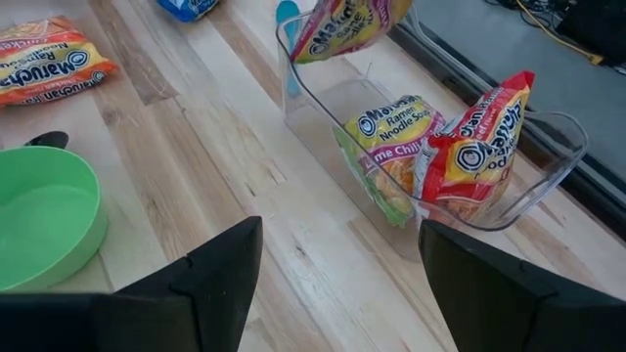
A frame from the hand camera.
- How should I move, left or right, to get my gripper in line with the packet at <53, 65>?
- left
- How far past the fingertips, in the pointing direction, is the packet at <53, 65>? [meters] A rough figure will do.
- 0.26 meters
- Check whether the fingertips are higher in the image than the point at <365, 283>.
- yes
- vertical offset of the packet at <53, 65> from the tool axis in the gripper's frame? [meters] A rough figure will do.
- up: 0.05 meters
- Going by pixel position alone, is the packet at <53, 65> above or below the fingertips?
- above
